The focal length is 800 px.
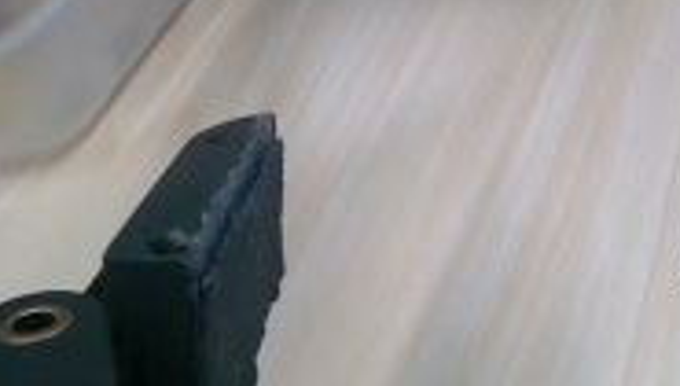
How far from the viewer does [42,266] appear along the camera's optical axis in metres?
0.204

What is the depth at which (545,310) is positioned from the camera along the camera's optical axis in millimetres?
188

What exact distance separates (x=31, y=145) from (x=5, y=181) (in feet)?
0.055

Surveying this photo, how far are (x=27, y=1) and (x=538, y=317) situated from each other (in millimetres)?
144

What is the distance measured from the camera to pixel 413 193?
0.208 m

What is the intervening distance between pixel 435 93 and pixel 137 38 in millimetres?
85

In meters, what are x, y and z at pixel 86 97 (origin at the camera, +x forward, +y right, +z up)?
(0.214, -0.066, 0.025)

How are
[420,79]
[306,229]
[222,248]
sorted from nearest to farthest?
[222,248] → [306,229] → [420,79]

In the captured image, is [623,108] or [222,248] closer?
[222,248]

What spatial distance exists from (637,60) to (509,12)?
0.137 feet

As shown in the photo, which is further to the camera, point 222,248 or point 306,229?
point 306,229

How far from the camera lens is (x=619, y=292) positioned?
0.189 meters

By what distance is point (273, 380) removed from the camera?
0.604ft

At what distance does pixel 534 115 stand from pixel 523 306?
58 millimetres

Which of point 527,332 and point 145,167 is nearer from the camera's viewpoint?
point 527,332

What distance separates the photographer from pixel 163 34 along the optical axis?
243mm

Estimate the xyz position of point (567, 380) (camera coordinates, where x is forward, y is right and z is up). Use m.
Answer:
(0.179, 0.052, -0.042)

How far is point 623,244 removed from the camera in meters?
0.195

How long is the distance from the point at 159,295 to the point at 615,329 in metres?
0.140

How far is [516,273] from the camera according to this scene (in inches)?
7.62

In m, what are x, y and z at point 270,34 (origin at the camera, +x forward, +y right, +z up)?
(0.241, -0.021, 0.048)

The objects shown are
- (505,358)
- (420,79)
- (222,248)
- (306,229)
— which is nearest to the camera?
(222,248)

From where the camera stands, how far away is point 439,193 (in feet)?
0.680
